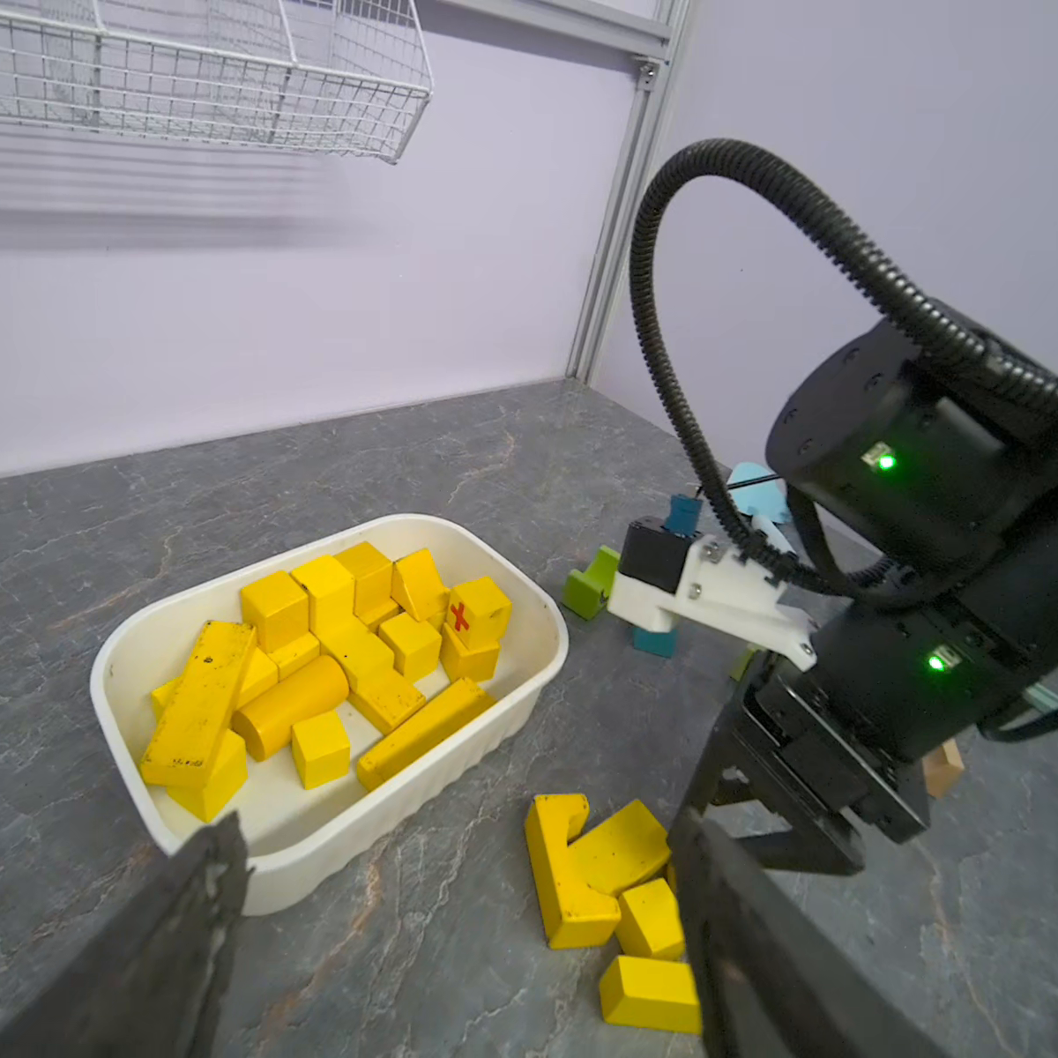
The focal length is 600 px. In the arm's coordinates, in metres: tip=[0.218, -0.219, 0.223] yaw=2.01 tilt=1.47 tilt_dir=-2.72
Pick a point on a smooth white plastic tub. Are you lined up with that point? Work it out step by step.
Smooth white plastic tub: pixel (409, 798)
Where the gripper would land if lowered vertically: below the image
Gap right in the image ≈ 0.009 m
Gap up in the image ≈ 0.125 m
Image right, in the arm's axes = (cos(yaw), sin(yaw)) = (cos(2.01), sin(2.01)) = (-0.425, 0.905)
Image up, in the arm's axes = (-sin(yaw), cos(yaw)) = (-0.905, -0.425)
Move = gap right · image right + gap up · image up = 0.009 · (-0.425, 0.905) + 0.125 · (-0.905, -0.425) = (-0.117, -0.045) m
Target = tip + move = (0.218, -0.219) + (-0.117, -0.045) = (0.101, -0.264) m
Distance to move = √((-0.117)² + (-0.045)²) = 0.125 m
Lined up (within 0.02 m)? 0.125 ≥ 0.02, so no
